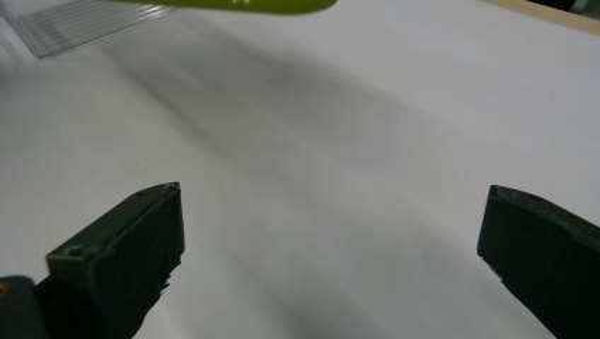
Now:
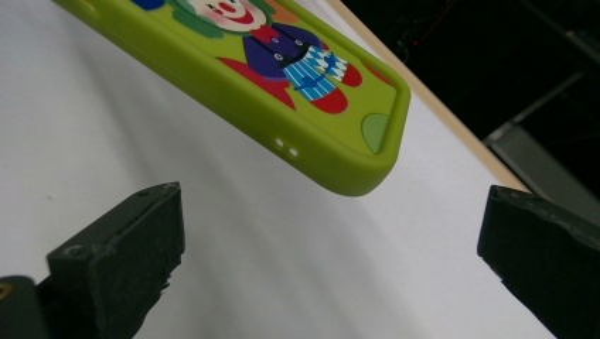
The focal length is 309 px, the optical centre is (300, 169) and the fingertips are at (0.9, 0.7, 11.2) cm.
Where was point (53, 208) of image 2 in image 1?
[138, 171]
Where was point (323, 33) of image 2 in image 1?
out of view
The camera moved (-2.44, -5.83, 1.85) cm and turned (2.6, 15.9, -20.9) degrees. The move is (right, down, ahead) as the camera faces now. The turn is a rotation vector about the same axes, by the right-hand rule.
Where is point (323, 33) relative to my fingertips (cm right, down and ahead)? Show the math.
Match in image 1: out of view, so can't triangulate
Estimated depth ~ 12.7 cm
Right of the camera = (x - centre x) * depth / focal length = (323 - 300) * 12.7 / 309 = 0.9 cm
Down from the camera = (y - centre y) * depth / focal length = (33 - 169) * 12.7 / 309 = -5.6 cm
Offset = (right, down, depth) - fingertips = (0.9, -5.6, 12.7) - (0.9, 0.7, 11.2) = (0.0, -6.3, 1.5) cm
Between the fingers? no
